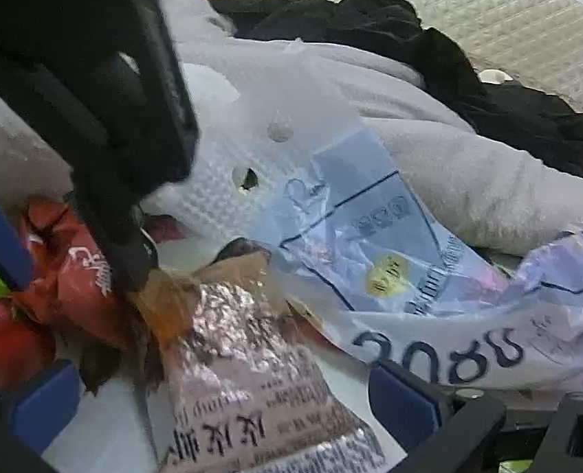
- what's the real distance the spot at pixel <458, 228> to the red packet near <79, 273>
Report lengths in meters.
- 0.378 meters.
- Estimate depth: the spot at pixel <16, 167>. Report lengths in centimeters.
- 24.0 centimeters.
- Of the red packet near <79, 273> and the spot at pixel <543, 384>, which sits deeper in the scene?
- The spot at pixel <543, 384>.
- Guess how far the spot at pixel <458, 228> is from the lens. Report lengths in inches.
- 19.0 inches.
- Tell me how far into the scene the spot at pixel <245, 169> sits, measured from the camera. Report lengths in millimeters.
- 321 millimeters.
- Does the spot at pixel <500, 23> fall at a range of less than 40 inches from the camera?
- No.
